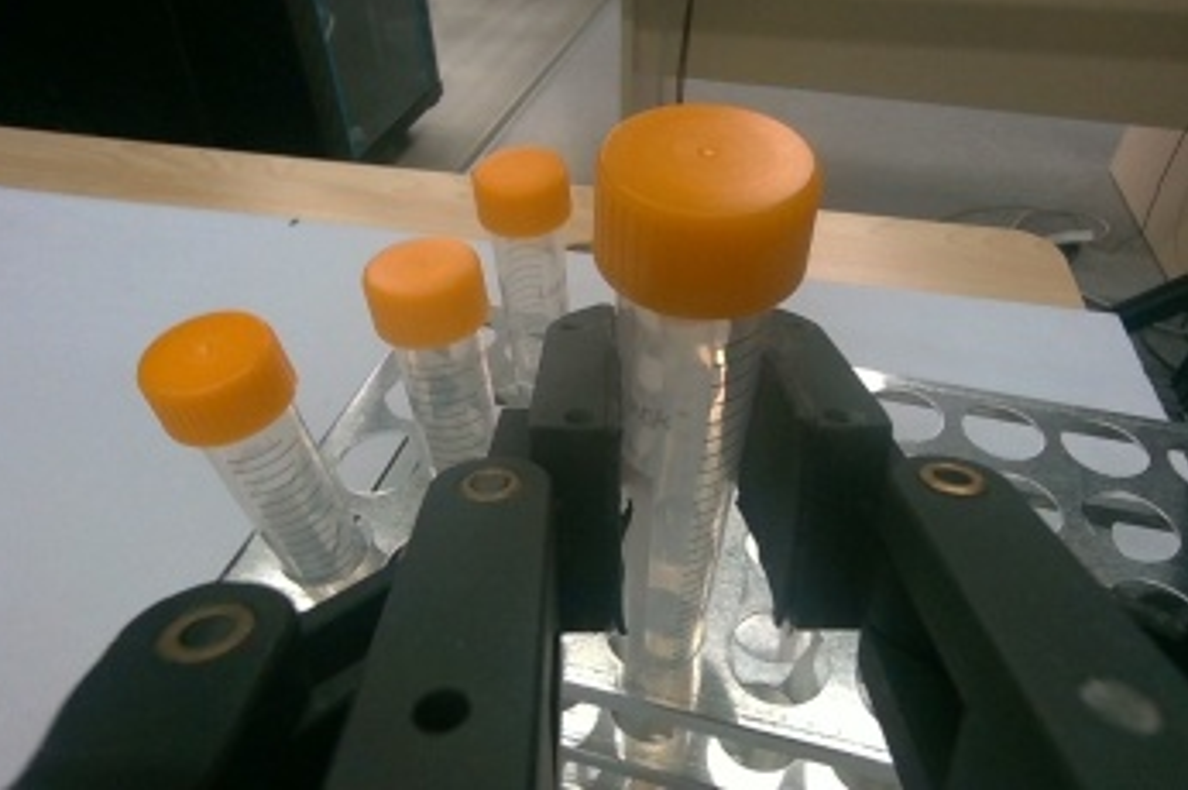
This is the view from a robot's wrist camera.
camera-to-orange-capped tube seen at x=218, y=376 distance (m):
0.112
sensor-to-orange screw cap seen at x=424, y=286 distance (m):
0.127
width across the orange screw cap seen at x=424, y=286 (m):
0.019
